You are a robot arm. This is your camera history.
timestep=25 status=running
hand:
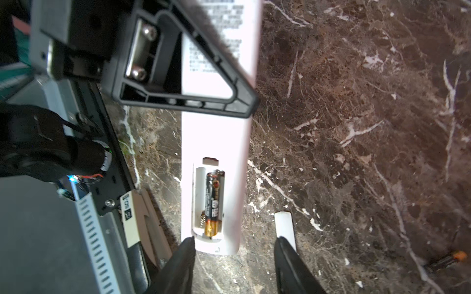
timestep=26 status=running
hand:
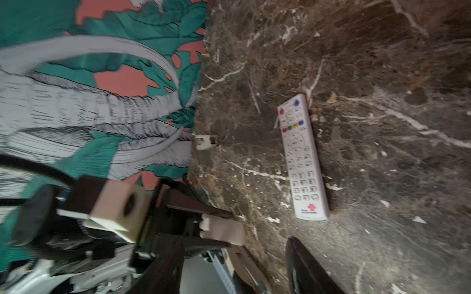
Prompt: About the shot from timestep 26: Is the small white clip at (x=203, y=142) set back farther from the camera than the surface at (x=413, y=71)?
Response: Yes

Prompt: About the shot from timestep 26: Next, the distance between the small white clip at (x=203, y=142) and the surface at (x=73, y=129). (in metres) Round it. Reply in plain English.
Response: Going straight from the small white clip at (x=203, y=142) to the surface at (x=73, y=129) covers 0.41 meters.

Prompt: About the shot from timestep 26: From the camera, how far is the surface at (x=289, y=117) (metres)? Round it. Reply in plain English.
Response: Looking through the camera, the surface at (x=289, y=117) is about 0.28 meters away.

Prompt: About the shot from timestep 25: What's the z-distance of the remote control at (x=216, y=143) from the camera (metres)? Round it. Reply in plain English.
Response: The z-distance from the camera to the remote control at (x=216, y=143) is 0.11 meters.

